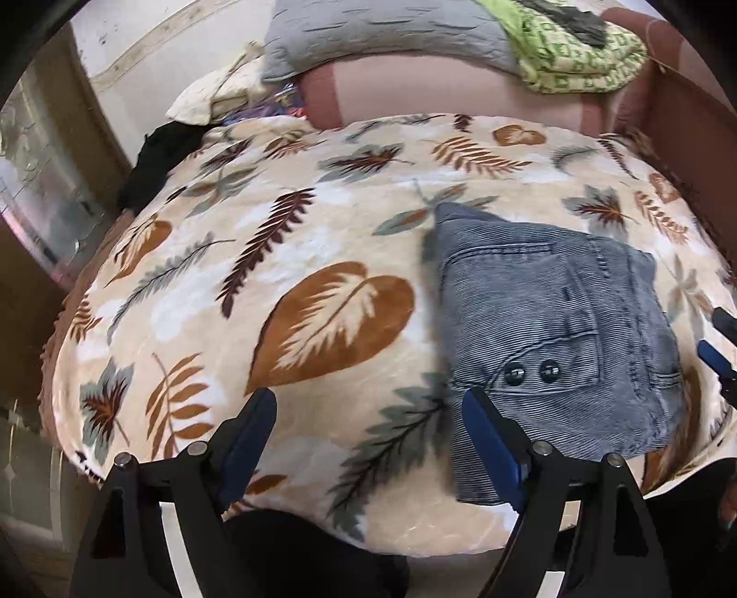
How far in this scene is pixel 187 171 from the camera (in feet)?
1.728

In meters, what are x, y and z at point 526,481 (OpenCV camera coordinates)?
(0.046, 0.048, 0.062)

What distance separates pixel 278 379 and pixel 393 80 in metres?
0.661

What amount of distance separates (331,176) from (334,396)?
34.0 cm

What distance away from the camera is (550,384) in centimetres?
14.3

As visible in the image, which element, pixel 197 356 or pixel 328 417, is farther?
pixel 197 356

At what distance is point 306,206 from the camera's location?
1.165 ft

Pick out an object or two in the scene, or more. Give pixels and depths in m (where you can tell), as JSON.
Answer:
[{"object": "grey pillow", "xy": [382, 32]}, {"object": "black garment", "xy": [152, 156], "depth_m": 0.487}, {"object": "leaf-print blanket", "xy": [322, 313], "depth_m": 0.249}, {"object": "green patterned cloth", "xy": [575, 50]}, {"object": "blue-grey denim pants", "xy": [547, 317], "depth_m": 0.156}]

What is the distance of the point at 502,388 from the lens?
0.500ft

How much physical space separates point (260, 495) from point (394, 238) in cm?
28.0

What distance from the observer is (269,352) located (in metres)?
0.231

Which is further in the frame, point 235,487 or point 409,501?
point 409,501

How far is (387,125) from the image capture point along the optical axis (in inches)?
19.79

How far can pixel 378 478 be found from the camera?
0.175 m

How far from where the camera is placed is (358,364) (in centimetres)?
21.7

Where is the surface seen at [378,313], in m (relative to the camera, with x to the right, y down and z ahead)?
(0.010, -0.003, 0.243)

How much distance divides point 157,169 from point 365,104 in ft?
1.795
